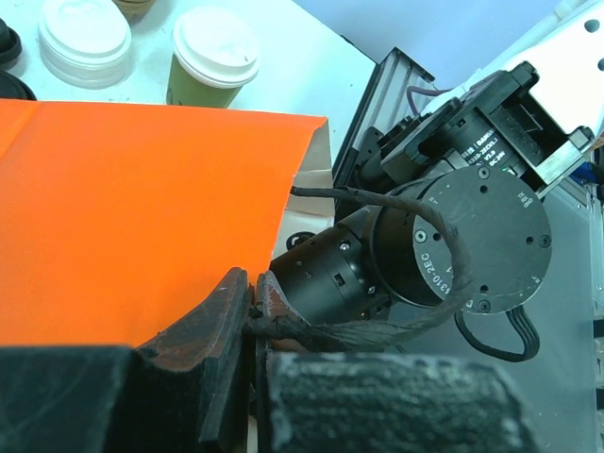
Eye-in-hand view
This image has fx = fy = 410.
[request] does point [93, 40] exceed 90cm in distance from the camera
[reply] No.
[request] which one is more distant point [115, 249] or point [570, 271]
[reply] Farther: point [570, 271]
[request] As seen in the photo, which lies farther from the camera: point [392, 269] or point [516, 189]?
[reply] It's point [392, 269].
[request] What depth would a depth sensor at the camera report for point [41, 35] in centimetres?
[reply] Around 38.6cm.
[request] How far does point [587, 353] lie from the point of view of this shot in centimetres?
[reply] About 68.0cm from the camera.
